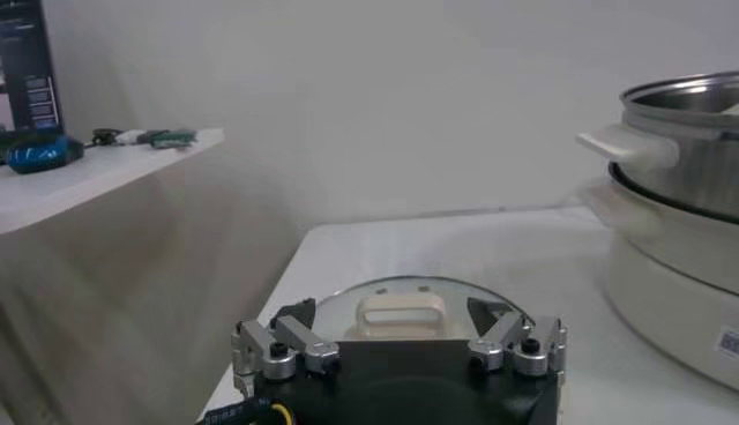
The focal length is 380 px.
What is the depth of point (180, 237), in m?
0.77
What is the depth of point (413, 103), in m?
0.63
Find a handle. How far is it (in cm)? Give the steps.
Position in the image: (629, 147)
Edges: (587, 134), (676, 161)
Size in the image = sqrt((676 - 587)^2 + (161 - 134)^2) = 93 px
Actual size ≈ 7.7 cm
Distance = focal length * actual size / size in the image = 380 * 7.7 / 93 = 31.5 cm
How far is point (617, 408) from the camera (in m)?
0.30
